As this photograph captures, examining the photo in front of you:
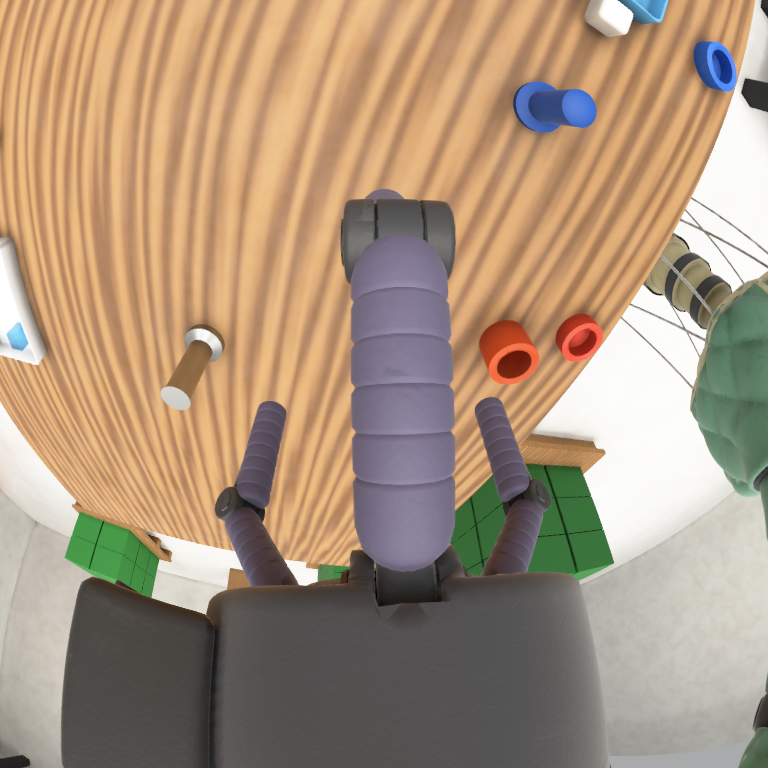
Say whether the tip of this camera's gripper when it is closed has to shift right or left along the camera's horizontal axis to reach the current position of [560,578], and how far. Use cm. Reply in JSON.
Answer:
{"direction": "right", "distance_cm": 2.9}

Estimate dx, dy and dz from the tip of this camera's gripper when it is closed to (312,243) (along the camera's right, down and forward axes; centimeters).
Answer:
(-5.7, -10.4, 12.0)

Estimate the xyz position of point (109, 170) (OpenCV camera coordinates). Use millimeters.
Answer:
(-235, -183, 174)

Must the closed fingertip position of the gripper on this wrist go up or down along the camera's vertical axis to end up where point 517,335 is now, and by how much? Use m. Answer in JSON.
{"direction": "up", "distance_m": 0.034}

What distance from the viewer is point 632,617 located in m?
5.609

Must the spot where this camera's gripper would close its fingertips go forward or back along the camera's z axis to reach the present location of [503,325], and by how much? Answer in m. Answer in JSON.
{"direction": "forward", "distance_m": 0.174}

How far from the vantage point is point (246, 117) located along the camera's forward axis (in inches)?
6.79

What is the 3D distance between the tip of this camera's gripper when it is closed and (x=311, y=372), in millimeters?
231

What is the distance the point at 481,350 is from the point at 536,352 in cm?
5.6

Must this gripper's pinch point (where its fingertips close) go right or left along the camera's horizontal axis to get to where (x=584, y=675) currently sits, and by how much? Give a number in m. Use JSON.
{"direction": "right", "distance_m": 0.030}

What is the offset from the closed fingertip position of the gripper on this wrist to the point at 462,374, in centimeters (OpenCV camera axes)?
(8.7, 0.0, 22.8)

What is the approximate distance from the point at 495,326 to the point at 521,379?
2.30 inches

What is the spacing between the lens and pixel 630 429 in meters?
1.843

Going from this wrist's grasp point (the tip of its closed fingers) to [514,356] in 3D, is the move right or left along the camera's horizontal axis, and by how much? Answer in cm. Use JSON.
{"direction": "right", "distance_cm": 13.7}

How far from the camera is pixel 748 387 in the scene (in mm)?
272

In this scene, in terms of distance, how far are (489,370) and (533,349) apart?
0.153ft

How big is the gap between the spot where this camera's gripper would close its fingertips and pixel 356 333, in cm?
8.8

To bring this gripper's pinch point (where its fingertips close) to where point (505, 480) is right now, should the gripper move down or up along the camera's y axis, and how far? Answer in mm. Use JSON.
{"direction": "down", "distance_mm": 47}

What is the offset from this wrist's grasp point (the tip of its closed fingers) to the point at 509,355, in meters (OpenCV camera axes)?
(0.133, -0.020, 0.204)

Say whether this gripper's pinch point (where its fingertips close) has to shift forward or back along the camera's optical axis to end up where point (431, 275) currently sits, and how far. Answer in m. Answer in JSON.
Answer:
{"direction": "back", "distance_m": 0.090}
